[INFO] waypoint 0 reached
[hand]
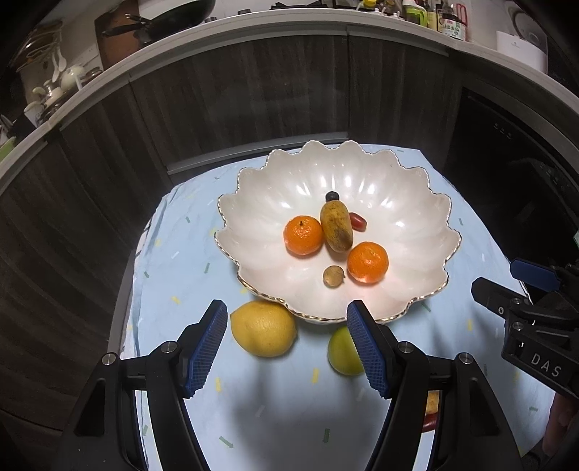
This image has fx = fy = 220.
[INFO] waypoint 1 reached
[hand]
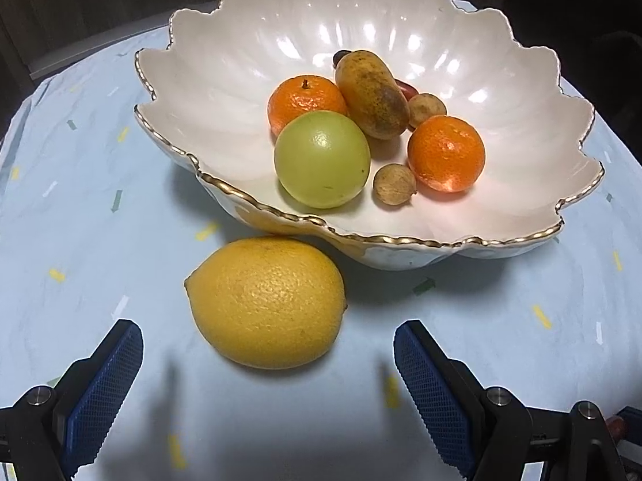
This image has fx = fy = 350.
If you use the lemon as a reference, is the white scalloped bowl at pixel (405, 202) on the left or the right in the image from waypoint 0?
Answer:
Right.
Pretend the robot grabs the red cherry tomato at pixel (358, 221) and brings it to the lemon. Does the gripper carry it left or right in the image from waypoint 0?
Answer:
Left.
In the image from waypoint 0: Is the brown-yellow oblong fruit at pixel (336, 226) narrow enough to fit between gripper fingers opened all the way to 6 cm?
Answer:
Yep.
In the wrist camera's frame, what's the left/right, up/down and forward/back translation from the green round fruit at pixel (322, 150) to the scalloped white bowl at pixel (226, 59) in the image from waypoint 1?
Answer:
Left: 5.5 cm, up: 9.0 cm, forward: 8.3 cm.
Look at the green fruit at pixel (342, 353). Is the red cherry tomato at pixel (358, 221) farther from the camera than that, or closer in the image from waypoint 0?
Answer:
Farther.
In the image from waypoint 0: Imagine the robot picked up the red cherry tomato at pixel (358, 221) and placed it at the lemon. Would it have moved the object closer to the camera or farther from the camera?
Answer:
Closer.
